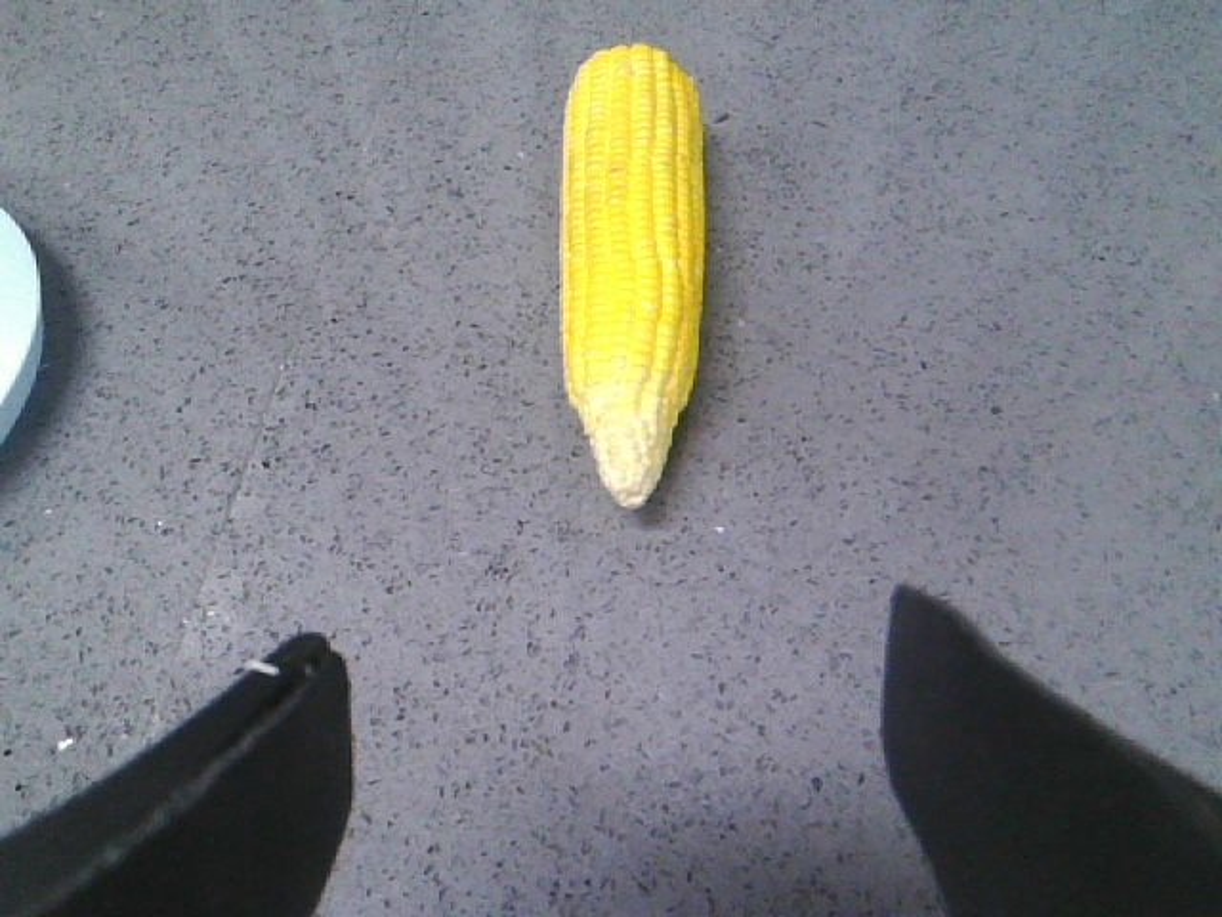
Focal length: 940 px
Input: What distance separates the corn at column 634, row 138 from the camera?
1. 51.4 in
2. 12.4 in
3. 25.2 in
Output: 2. 12.4 in
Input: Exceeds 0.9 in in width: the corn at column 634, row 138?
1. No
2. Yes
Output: 2. Yes
